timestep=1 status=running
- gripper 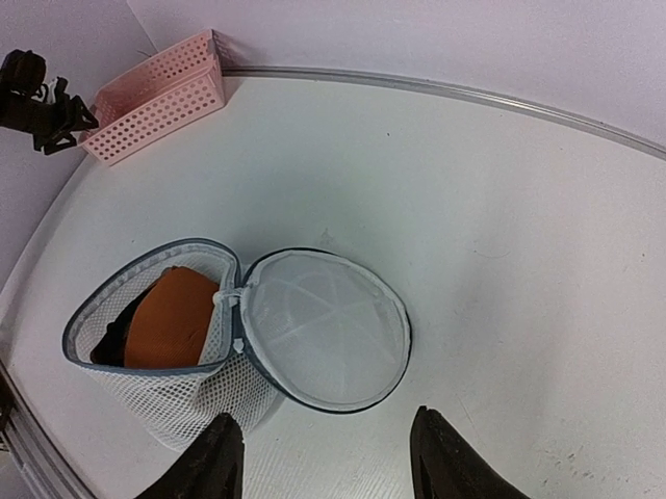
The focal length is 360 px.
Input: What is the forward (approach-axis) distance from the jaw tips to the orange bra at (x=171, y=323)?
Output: Approx. 15.1 centimeters
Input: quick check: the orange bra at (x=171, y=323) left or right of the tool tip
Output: Left
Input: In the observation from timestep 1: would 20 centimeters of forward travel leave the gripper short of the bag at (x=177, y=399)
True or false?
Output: False
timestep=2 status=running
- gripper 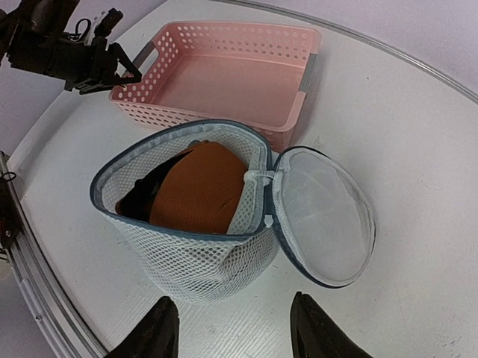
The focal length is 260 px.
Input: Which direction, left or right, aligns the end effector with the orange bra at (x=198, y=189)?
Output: Left
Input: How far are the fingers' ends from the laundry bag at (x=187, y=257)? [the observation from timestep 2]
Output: Approx. 11.0 centimeters
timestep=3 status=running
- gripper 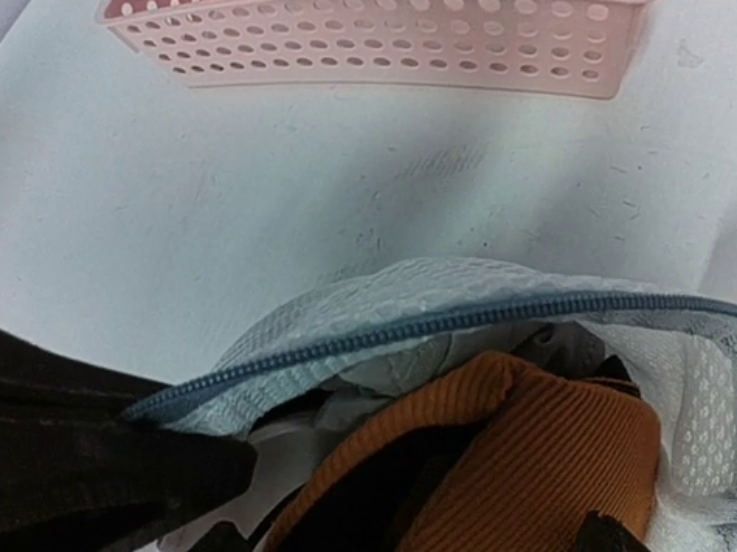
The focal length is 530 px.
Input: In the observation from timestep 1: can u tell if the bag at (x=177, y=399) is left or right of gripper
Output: Left
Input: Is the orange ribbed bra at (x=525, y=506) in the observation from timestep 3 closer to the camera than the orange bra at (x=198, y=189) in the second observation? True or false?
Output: True
